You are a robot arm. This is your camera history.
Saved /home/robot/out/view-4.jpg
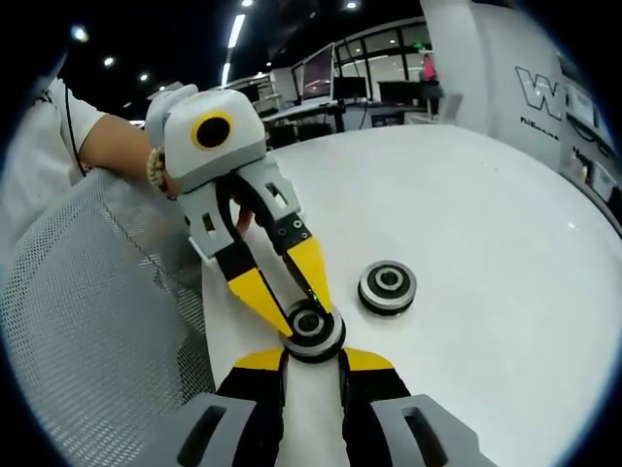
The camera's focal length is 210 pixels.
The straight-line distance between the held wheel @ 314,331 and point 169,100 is 195 millimetres.
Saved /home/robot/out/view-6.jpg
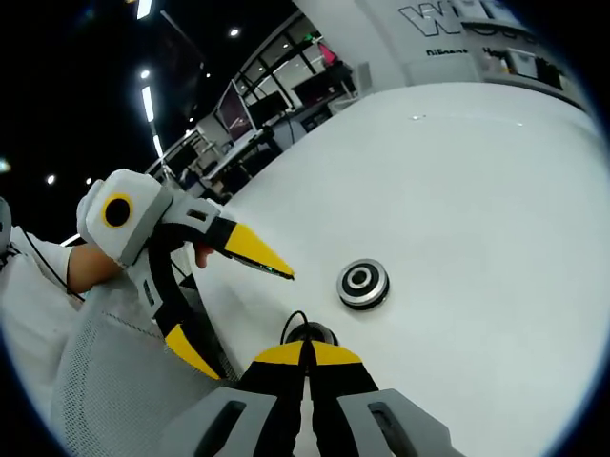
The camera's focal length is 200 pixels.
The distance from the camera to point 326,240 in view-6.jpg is 237 millimetres.
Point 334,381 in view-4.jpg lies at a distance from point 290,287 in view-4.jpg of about 88 millimetres.
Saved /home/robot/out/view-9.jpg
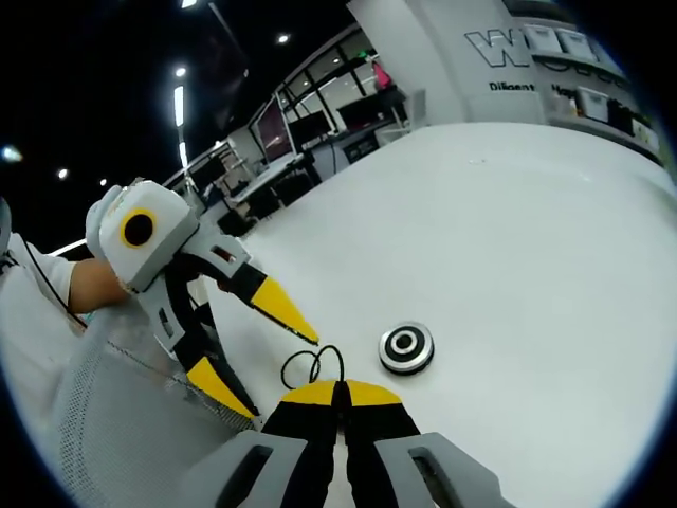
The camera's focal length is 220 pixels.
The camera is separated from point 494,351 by 132 millimetres.
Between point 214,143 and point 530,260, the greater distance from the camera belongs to point 214,143.
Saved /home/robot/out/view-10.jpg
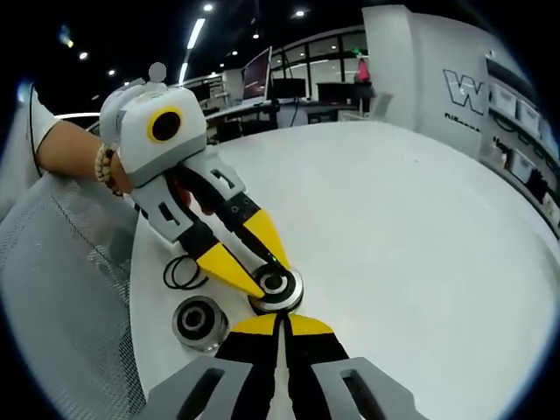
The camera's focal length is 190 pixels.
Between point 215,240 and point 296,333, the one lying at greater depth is point 215,240.
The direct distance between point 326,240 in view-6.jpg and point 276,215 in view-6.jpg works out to 141 millimetres.
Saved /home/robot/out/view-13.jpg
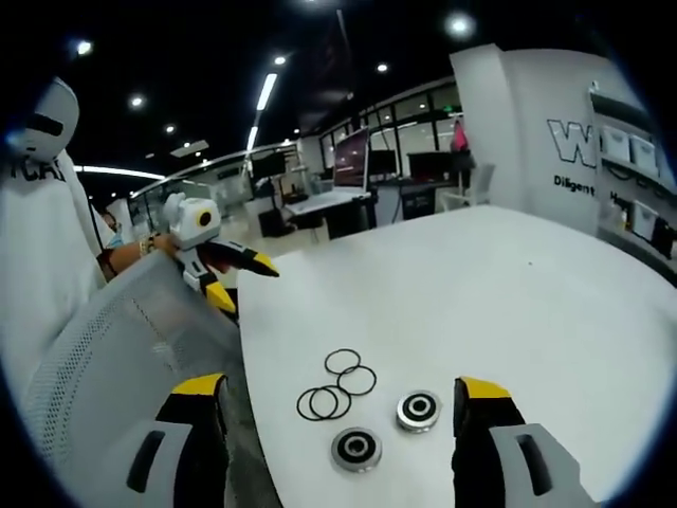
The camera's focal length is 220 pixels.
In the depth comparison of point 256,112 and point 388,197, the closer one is point 388,197.
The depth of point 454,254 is 482 millimetres.
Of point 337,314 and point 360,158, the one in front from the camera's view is point 337,314.
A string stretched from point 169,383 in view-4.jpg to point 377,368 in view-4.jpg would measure 151 millimetres.
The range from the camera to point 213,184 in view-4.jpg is 136 millimetres.
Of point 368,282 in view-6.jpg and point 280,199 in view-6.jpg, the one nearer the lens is point 368,282 in view-6.jpg.
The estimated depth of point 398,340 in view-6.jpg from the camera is 122 millimetres.
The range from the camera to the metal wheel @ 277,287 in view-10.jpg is 124 millimetres.
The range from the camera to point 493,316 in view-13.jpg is 271 millimetres.
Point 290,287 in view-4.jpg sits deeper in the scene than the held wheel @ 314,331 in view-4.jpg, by 54 millimetres.
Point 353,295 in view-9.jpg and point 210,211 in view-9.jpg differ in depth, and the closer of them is point 353,295 in view-9.jpg.
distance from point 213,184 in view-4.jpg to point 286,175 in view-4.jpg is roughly 255 millimetres
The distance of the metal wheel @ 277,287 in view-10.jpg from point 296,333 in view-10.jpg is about 47 millimetres.
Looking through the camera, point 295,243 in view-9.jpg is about 419 millimetres away.
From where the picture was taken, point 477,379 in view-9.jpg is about 125 millimetres away.
